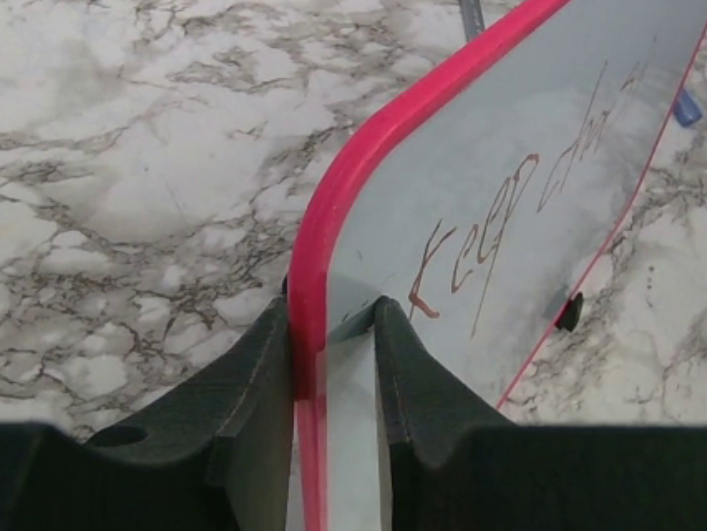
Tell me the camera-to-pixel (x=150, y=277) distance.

38 cm

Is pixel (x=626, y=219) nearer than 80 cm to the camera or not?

yes

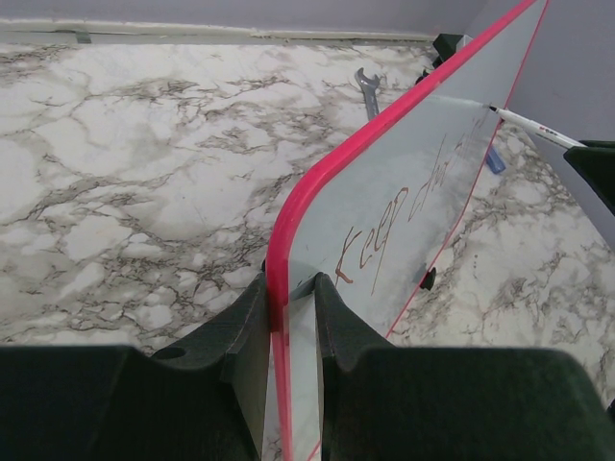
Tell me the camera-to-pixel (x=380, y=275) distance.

25 cm

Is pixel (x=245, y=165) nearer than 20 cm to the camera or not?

no

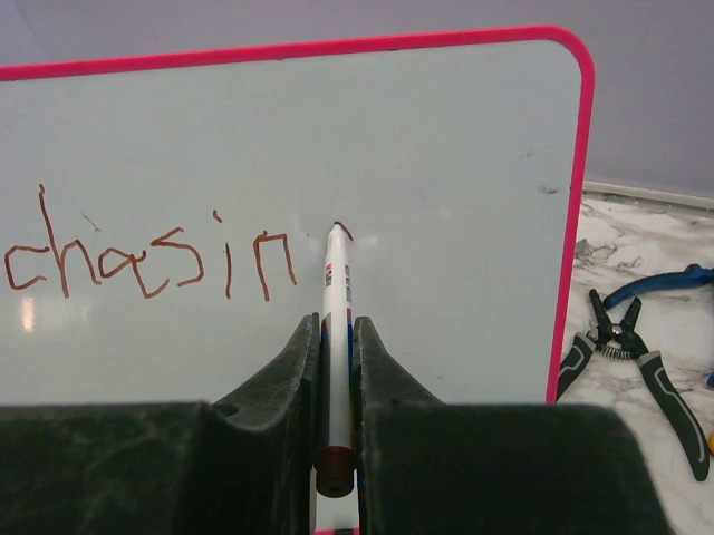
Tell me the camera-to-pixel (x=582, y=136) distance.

19 cm

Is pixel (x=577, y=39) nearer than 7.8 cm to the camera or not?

no

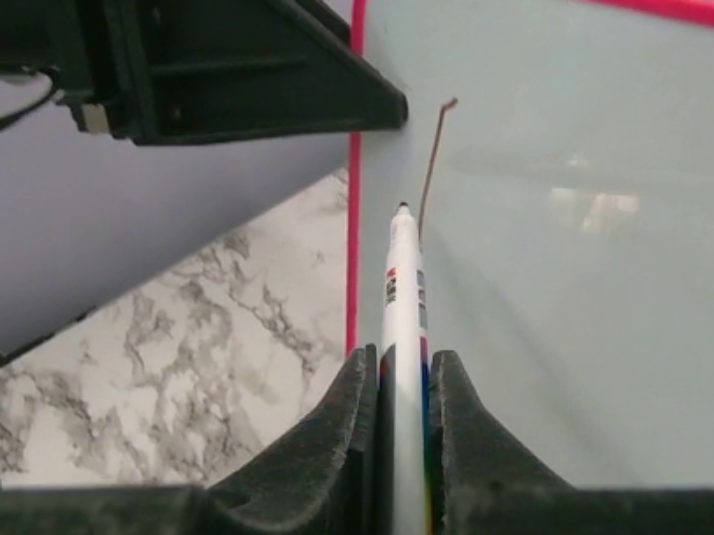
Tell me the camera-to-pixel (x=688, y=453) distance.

19 cm

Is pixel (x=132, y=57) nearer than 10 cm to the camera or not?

no

